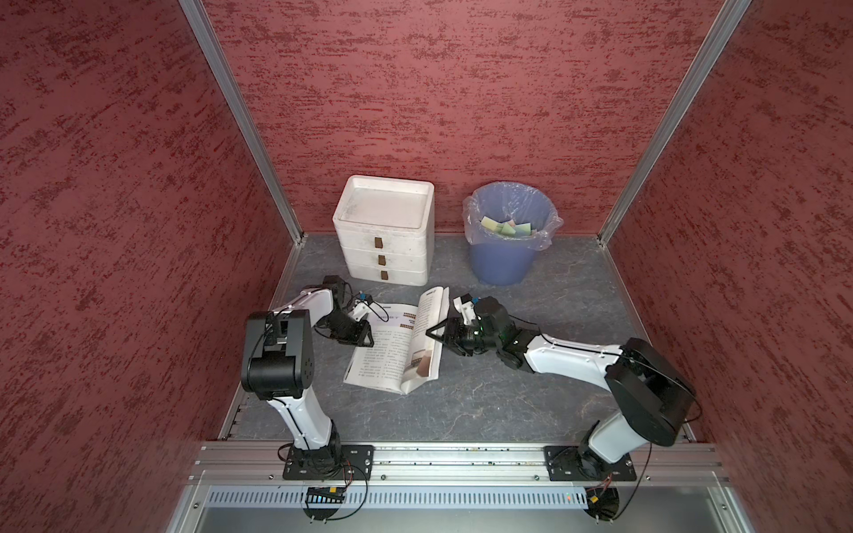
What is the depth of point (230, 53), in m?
0.795
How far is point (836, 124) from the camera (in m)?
0.545
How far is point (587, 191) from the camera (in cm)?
111.7
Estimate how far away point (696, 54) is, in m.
0.795
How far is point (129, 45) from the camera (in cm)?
58.5
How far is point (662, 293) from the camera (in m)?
0.956
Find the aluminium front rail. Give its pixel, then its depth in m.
(394, 464), 0.768 m
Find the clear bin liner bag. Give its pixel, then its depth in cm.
(496, 201), 100.6 cm
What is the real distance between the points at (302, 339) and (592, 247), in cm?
107.4
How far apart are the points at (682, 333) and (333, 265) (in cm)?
108.1
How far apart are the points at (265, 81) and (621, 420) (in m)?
1.100
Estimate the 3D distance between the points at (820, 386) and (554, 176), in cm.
76.9
